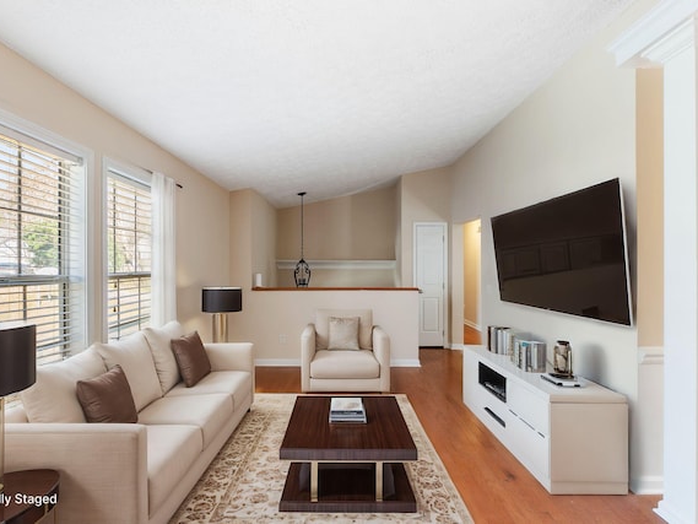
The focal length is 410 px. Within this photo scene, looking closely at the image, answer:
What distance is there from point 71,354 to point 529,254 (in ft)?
12.2

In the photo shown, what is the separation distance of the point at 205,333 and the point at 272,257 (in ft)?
9.73

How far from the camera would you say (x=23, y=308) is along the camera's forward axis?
91.2 inches

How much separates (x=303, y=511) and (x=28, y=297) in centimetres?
203

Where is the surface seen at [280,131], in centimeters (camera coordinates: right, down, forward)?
(-66, -125, 389)

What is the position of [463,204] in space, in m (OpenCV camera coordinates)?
(1.72, -0.87, 6.24)

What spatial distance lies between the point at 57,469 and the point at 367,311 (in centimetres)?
374

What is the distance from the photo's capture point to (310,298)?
18.8 ft

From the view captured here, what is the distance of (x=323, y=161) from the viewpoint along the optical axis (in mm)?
5258

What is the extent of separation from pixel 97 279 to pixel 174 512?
1672 millimetres

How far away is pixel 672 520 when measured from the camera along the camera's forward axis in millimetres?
1827

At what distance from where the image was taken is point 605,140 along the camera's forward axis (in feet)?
9.55

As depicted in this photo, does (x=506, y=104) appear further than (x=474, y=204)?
No

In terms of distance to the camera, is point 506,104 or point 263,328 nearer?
point 506,104

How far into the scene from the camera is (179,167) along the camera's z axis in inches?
167

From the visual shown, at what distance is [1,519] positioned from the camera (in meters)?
1.39

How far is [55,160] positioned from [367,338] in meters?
3.60

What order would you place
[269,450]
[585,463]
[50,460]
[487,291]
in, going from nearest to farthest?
[50,460] < [585,463] < [269,450] < [487,291]

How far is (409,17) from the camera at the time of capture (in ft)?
7.91

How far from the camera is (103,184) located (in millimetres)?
2988

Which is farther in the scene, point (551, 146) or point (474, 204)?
point (474, 204)

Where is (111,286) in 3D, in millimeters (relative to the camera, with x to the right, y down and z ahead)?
(-1882, 194, 3167)

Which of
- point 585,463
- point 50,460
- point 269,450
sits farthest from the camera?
point 269,450
